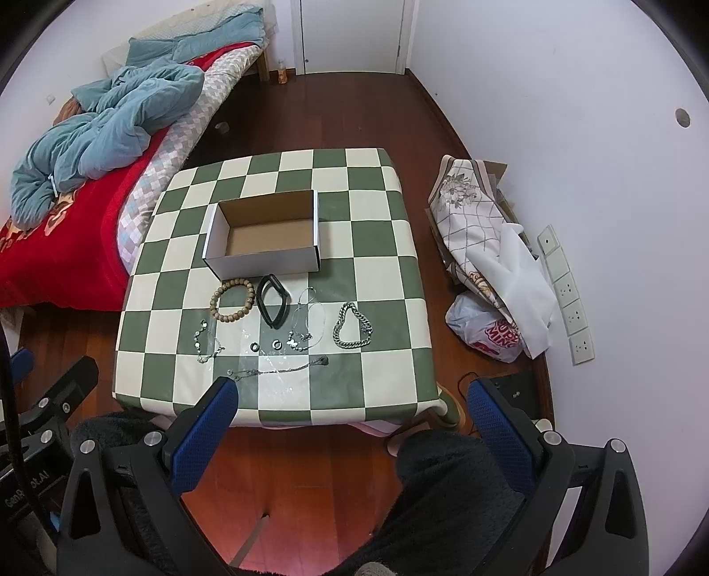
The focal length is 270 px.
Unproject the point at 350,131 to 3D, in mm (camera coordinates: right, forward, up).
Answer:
(-11, 1327, 955)

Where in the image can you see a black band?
[271,300]

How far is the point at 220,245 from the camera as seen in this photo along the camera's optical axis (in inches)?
17.01

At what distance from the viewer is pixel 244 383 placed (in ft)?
1.211

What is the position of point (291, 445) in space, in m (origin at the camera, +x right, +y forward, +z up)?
(-0.180, 0.715, -0.426)

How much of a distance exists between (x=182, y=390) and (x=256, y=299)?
0.639 ft

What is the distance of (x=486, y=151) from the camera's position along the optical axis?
3.261 ft

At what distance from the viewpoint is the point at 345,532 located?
607mm

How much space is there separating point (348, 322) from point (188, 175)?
556 millimetres

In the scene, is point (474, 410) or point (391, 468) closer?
point (474, 410)

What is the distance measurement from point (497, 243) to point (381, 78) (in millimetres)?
1976

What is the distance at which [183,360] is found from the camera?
0.376m

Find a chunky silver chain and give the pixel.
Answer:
(352, 327)

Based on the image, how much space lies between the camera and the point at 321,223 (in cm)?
48.6

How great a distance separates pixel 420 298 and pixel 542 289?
45.5cm

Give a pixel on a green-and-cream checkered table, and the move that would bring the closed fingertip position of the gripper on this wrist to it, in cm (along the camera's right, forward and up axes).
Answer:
(377, 248), offset (4.1, 33.8, 12.7)

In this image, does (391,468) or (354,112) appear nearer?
(391,468)

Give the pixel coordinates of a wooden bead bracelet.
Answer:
(231, 300)

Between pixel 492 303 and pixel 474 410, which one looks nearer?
pixel 474 410

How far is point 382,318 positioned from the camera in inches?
16.44

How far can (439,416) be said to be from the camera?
0.415 metres
